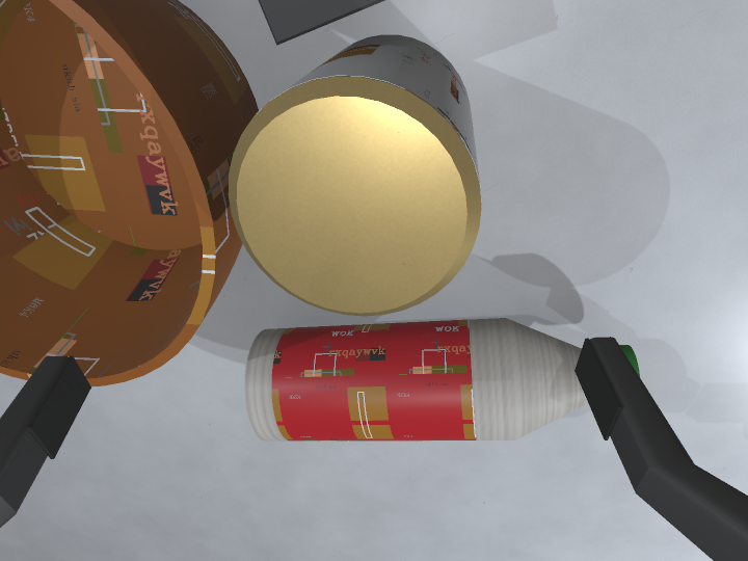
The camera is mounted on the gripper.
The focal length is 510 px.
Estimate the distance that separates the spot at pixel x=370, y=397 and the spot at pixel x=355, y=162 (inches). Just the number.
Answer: 5.7
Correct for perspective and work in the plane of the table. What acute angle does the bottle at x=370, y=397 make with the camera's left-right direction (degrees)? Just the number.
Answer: 9
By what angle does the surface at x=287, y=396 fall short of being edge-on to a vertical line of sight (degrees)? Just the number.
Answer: 60
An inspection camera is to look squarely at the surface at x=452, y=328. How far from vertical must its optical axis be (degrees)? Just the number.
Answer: 83
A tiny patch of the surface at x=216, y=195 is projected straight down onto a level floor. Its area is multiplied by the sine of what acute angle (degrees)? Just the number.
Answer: 2
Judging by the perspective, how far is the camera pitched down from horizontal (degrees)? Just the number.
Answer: 58
